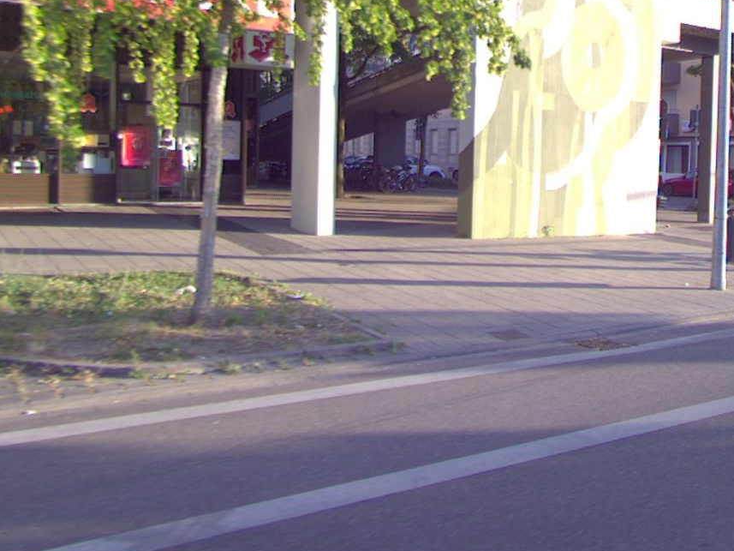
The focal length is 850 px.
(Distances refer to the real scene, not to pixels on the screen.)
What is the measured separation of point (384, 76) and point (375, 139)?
4.22 meters

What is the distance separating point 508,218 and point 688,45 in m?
7.61

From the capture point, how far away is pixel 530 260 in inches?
492

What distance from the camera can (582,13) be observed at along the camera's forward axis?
1597cm

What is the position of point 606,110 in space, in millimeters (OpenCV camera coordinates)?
(4838, -3180, 16535)

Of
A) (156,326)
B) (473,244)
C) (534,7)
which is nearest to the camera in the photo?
(156,326)

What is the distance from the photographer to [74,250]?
40.2 feet

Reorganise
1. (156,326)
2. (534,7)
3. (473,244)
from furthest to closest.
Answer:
1. (534,7)
2. (473,244)
3. (156,326)

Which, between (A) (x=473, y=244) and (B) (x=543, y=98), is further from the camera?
(B) (x=543, y=98)

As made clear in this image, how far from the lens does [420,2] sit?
6641 mm

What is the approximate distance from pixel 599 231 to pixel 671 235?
1.45 metres

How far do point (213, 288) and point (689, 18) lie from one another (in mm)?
13855

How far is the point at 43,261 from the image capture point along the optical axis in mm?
11298

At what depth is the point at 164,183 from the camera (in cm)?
2084

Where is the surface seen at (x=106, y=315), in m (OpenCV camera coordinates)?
(-2.34, 0.33, 8.35)

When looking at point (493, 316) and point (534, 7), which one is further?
point (534, 7)

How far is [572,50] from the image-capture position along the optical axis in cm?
1599

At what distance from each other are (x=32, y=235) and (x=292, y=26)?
6.04 metres

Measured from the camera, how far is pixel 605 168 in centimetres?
1670

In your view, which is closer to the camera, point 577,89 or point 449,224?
point 577,89

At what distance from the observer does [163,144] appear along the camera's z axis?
21.5 meters

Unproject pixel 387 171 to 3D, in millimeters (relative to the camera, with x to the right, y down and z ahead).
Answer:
(778, -3610, 30768)

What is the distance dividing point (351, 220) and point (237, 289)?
751cm
